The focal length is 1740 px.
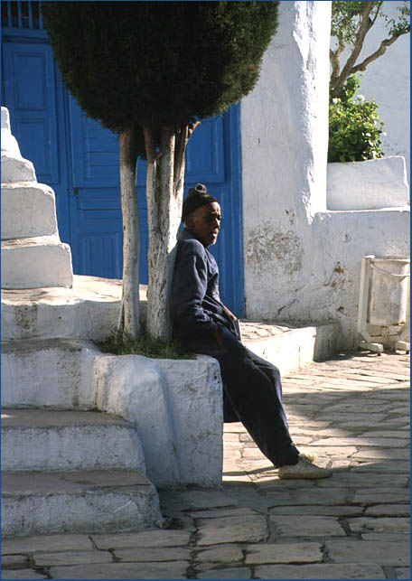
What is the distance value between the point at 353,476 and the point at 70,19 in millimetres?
2751

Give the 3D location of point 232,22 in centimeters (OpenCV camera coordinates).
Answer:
(13, -133, 862)

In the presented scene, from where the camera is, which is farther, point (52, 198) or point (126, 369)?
point (52, 198)

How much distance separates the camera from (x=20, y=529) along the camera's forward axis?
23.5 ft

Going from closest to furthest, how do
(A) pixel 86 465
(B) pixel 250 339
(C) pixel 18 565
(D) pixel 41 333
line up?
(C) pixel 18 565 → (A) pixel 86 465 → (D) pixel 41 333 → (B) pixel 250 339

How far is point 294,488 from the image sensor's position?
8695 mm

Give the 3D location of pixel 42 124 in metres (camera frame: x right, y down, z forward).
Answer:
(-1.53, -1.56, 16.31)

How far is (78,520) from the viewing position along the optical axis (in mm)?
7295

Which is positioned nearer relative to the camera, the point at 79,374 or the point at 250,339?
the point at 79,374

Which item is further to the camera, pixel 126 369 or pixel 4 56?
pixel 4 56

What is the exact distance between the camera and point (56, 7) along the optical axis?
889 cm

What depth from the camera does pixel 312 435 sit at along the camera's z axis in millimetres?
10860

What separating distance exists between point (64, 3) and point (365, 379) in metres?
6.80

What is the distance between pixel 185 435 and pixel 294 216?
9.05 meters

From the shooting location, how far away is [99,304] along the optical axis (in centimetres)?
980

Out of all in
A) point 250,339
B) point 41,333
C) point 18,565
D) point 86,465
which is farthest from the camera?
point 250,339

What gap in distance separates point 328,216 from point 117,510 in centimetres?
1052

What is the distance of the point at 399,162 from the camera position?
18.8 m

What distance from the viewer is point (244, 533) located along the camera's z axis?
7236 millimetres

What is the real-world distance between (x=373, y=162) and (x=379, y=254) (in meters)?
1.39

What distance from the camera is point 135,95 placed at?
8.78 metres

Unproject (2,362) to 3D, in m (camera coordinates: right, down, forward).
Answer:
(-1.01, 0.36, 8.67)

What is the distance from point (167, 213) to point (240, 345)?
87 centimetres
